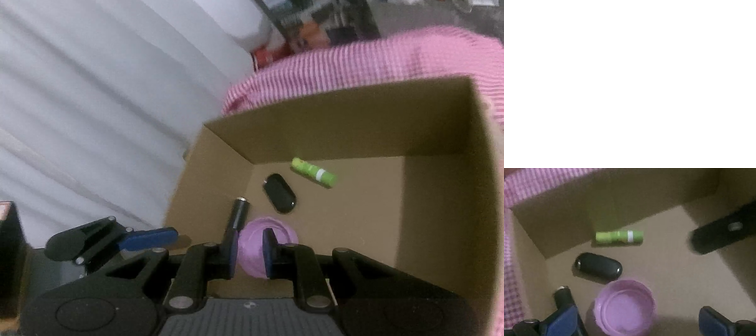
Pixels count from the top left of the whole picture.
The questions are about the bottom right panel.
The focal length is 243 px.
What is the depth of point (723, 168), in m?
0.339
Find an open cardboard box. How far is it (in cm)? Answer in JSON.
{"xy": [623, 192], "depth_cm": 30.3}
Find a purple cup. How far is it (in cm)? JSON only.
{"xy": [623, 310], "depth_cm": 27.7}
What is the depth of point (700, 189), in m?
0.364
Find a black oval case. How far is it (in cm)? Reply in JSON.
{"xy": [598, 266], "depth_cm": 30.1}
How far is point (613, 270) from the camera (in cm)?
29.9
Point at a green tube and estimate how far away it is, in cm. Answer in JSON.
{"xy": [619, 236], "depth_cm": 32.7}
